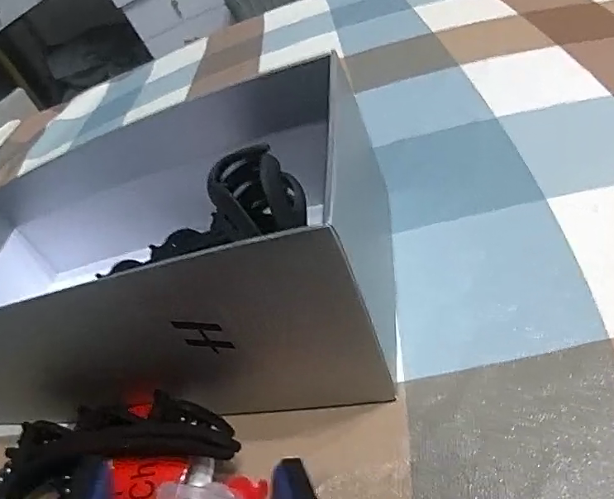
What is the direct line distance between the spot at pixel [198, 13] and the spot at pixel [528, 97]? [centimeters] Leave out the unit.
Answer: 155.3
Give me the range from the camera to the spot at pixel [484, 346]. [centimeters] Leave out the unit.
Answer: 14.2
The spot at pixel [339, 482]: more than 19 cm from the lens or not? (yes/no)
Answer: no
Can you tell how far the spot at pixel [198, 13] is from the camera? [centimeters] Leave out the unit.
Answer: 153.9
